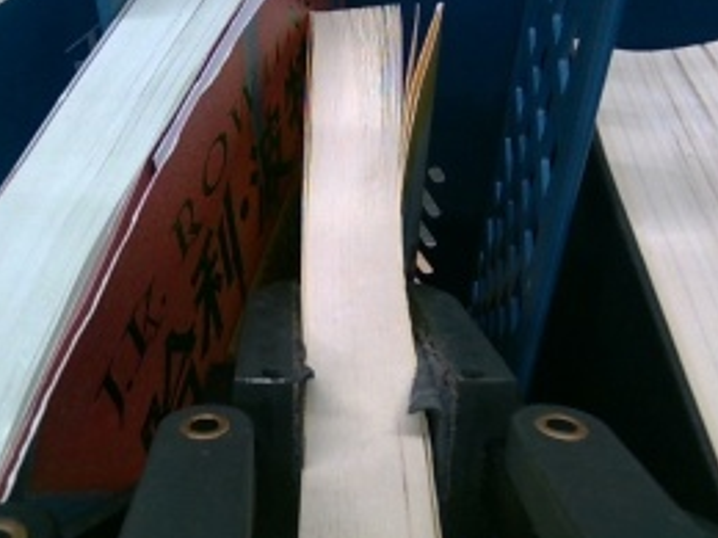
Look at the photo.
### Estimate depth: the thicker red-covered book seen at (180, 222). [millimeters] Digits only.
88

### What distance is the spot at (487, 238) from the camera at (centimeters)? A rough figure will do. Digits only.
22

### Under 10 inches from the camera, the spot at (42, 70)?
Yes

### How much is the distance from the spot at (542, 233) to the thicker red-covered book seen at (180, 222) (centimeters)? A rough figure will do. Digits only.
7

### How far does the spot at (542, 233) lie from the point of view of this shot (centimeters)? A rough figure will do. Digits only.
12

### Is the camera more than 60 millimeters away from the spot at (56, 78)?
Yes

